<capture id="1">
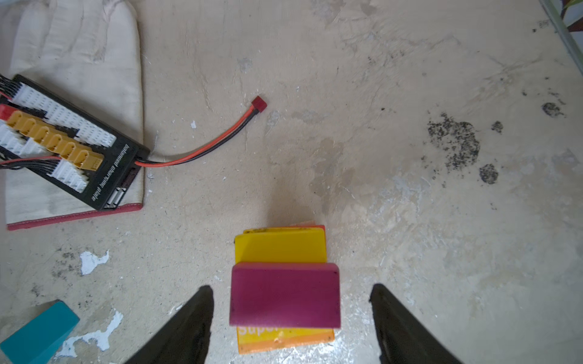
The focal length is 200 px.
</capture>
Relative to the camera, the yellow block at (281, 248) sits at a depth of 12.9cm.
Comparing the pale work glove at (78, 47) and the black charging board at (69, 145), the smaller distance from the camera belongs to the black charging board.
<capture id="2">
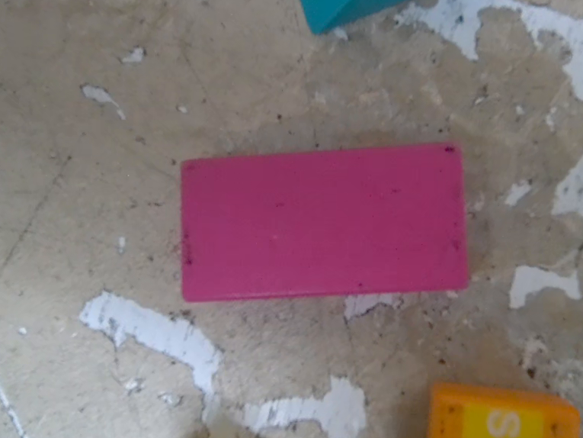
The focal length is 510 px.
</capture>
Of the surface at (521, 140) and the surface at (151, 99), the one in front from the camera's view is the surface at (521, 140).
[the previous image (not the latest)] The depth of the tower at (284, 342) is 12.1cm.
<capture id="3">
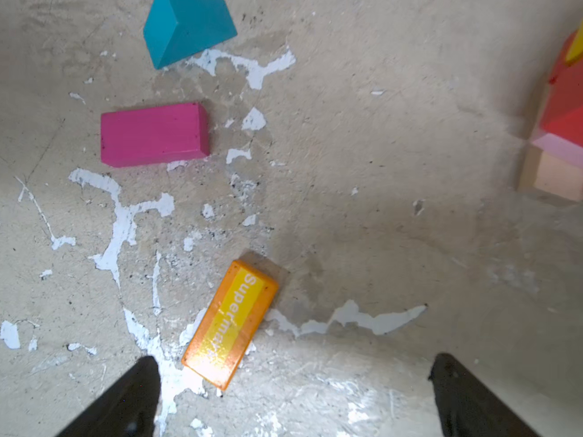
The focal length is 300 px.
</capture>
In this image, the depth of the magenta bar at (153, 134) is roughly 17.5cm.
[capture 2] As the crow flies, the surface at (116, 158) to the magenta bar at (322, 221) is 5.9cm.
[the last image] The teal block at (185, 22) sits 16.8cm from the camera.
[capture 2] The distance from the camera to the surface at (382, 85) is 12.3cm.
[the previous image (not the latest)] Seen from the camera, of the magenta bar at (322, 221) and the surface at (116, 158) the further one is the surface at (116, 158).
